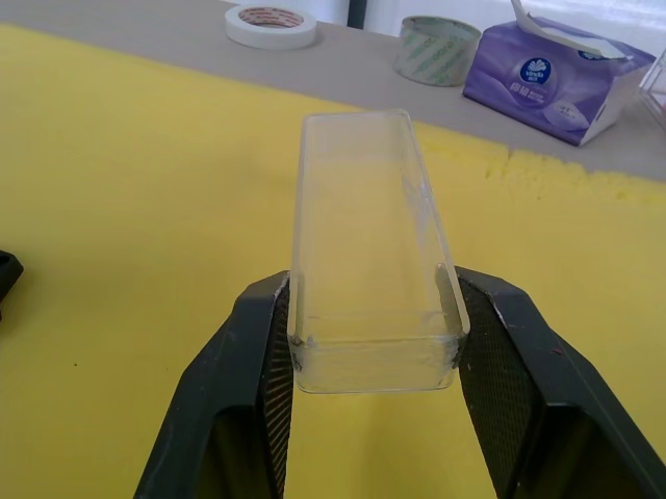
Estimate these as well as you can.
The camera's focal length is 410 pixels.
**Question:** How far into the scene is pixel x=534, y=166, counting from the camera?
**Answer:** About 28.0 cm

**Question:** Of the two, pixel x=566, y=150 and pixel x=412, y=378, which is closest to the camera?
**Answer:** Pixel x=412, y=378

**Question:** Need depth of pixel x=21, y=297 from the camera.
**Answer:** About 15.8 cm

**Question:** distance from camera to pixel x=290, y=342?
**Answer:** About 8.1 cm

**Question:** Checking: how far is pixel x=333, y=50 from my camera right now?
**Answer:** About 43.3 cm

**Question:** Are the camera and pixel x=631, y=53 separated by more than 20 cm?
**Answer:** Yes

